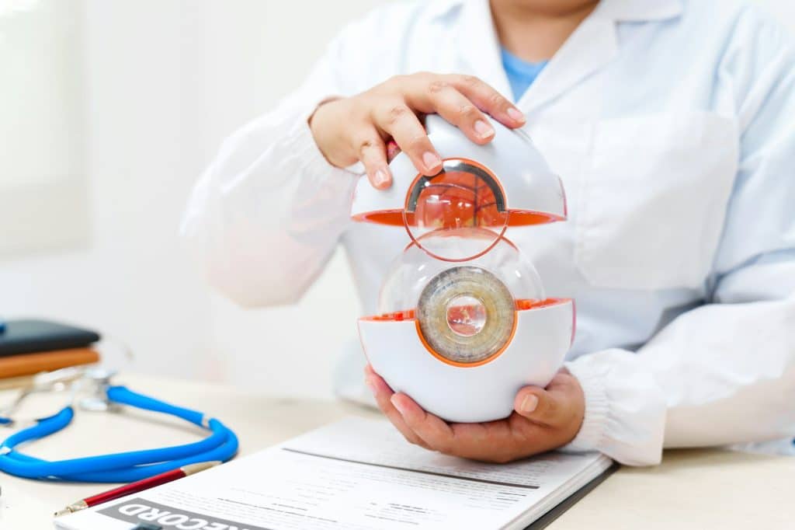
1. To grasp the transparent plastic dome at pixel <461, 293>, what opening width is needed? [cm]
11.2
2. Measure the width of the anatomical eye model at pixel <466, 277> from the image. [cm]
13.2
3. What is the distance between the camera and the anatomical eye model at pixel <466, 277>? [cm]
85.0
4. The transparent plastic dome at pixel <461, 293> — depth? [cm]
84.7
